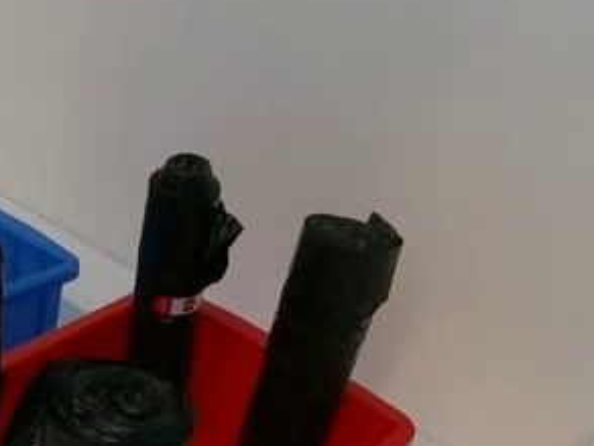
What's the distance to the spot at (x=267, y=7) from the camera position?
In camera coordinates, the spot at (x=267, y=7) has a depth of 20.2 in.
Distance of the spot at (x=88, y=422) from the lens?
The estimated depth of the spot at (x=88, y=422) from the camera is 8.5 in.
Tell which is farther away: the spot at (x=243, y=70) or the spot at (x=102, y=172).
Of the spot at (x=243, y=70) and the spot at (x=102, y=172), the more distant from the viewpoint is the spot at (x=102, y=172).
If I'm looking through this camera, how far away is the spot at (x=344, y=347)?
The spot at (x=344, y=347) appears at a camera distance of 15.2 in.
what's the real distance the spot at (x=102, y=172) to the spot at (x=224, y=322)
The distance of the spot at (x=102, y=172) from the spot at (x=224, y=322) is about 8.5 in.
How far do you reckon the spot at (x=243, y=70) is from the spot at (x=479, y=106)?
The Euclidean distance from the spot at (x=243, y=70) to the spot at (x=479, y=106) measures 6.1 in.
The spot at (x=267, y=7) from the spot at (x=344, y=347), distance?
Taking depth into account, the spot at (x=267, y=7) and the spot at (x=344, y=347) are 9.2 in apart.
